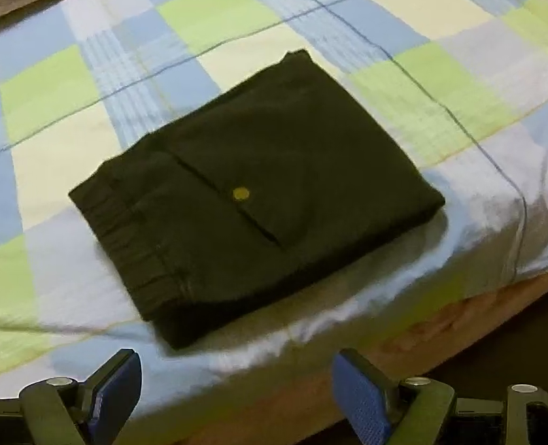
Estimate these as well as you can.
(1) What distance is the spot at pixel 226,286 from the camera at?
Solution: approx. 0.380 m
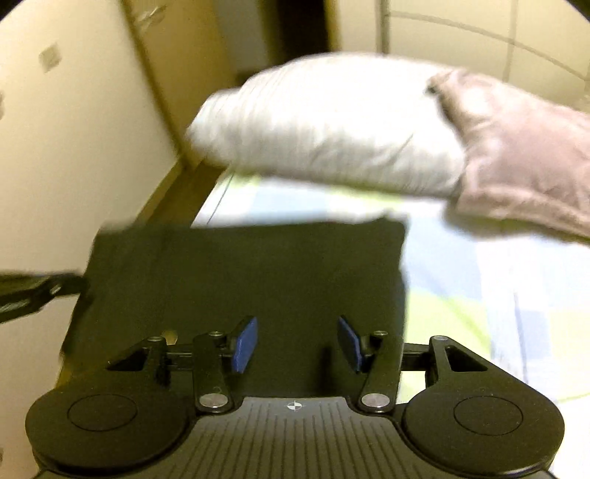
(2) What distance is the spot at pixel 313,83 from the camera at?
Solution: approx. 0.519 m
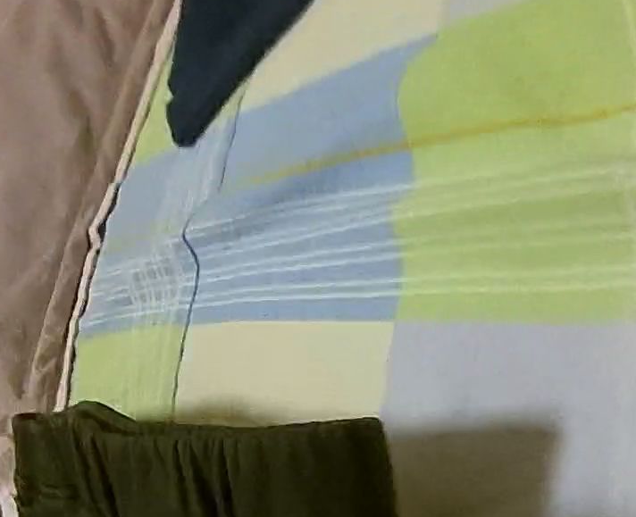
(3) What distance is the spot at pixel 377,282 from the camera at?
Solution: approx. 0.229 m
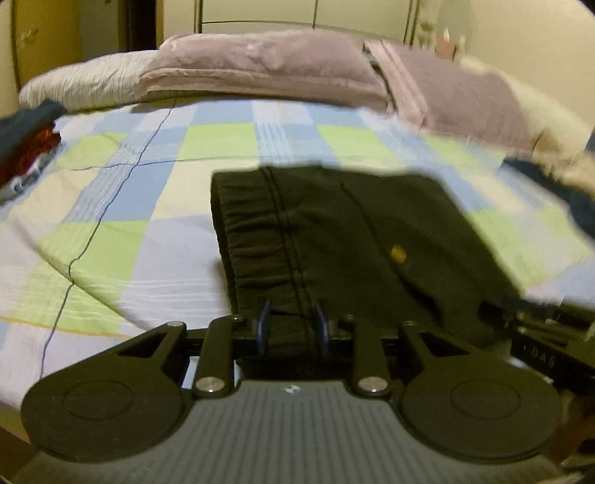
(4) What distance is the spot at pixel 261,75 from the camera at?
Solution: approx. 0.637 m
